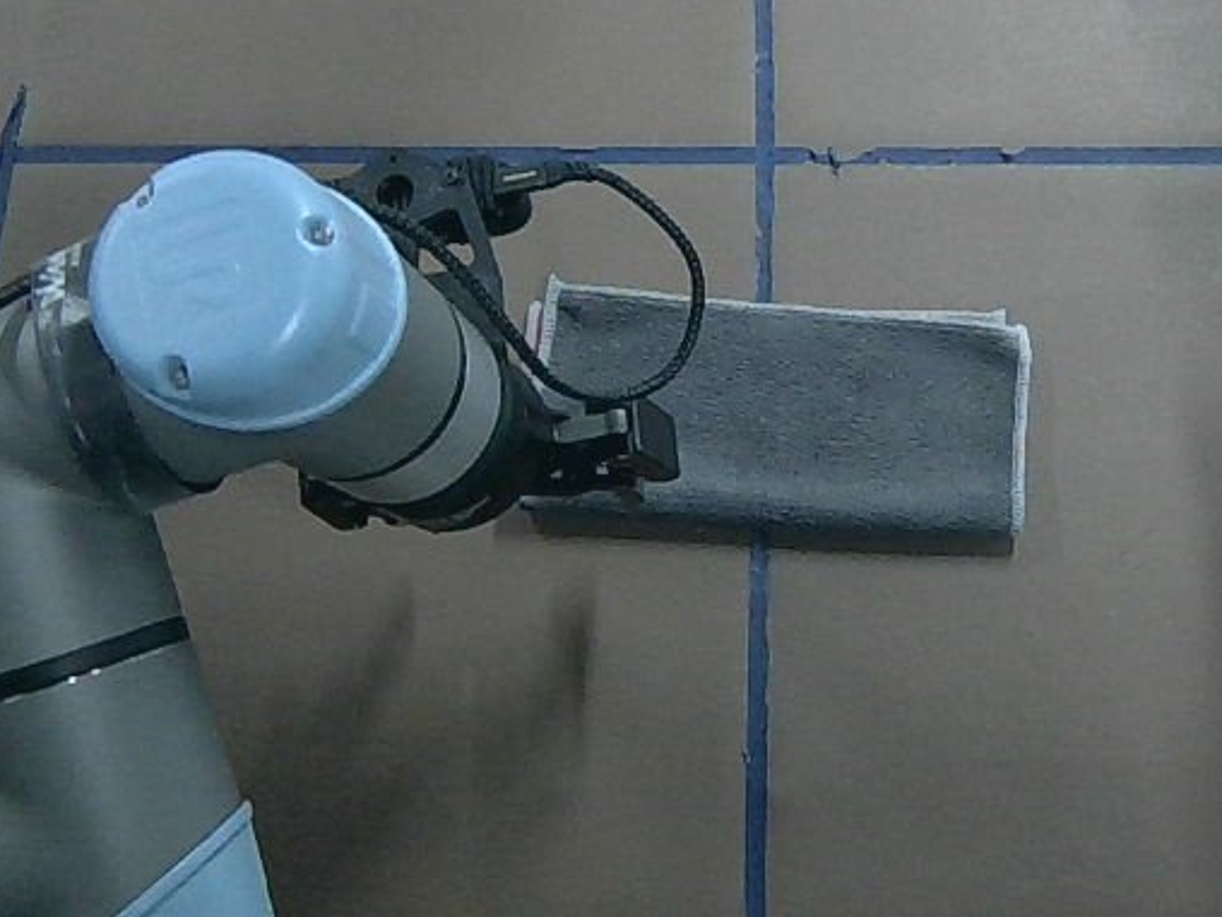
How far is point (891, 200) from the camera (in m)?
0.890
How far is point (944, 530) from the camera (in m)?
0.820
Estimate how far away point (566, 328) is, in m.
0.849
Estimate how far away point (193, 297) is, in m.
0.458
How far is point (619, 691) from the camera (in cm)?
79.5
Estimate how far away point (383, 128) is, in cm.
90.0
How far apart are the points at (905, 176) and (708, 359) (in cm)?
14.9
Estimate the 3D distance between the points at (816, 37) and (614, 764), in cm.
40.3
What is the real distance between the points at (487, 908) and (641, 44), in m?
0.455
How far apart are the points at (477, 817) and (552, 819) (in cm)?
3.4
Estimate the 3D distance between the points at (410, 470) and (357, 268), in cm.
11.4
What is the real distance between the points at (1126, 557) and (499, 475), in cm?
34.2
